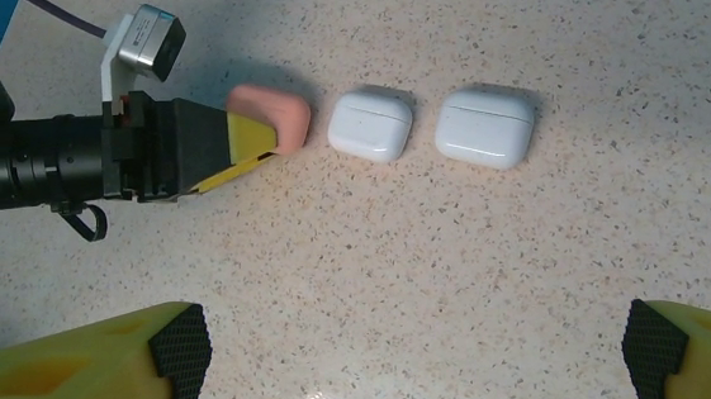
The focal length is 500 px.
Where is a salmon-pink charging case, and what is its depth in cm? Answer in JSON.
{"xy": [274, 112], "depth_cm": 35.1}
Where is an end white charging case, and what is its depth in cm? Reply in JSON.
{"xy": [484, 127], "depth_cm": 29.8}
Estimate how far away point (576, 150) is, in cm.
29.3
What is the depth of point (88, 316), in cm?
42.5
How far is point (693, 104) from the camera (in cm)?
27.3
